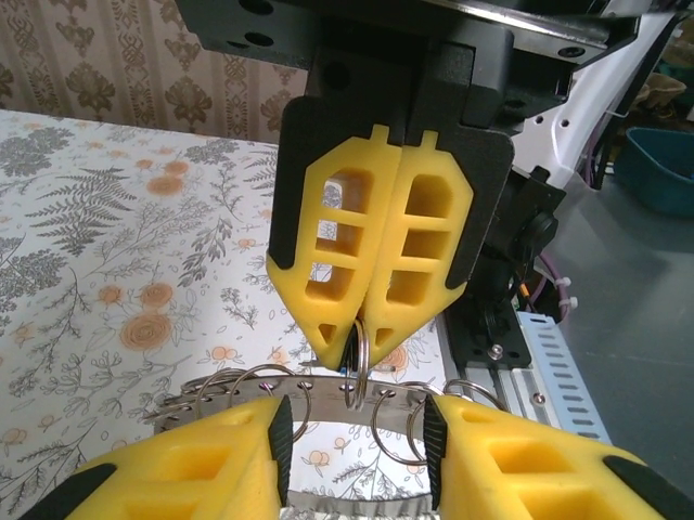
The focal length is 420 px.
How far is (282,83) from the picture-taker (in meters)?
0.607

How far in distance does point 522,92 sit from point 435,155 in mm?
44

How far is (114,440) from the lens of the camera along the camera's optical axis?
0.284 meters

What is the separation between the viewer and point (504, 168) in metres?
0.096

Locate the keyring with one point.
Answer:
(360, 363)

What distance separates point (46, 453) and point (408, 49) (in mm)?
326

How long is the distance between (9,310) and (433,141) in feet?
1.311

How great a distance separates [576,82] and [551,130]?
0.036m

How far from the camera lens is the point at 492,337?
15.06 inches

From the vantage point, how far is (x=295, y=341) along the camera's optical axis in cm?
36.4

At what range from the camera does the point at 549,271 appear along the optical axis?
0.475 meters

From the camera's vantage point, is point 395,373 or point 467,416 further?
point 395,373

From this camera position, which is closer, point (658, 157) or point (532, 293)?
point (532, 293)

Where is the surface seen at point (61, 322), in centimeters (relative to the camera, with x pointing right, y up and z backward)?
(-23.8, -5.1, -34.4)

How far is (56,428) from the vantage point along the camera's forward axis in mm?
284

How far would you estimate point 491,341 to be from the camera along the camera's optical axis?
38.0cm

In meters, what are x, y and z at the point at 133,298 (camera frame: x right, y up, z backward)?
(-0.192, -0.034, -0.373)

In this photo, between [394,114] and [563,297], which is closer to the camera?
[394,114]
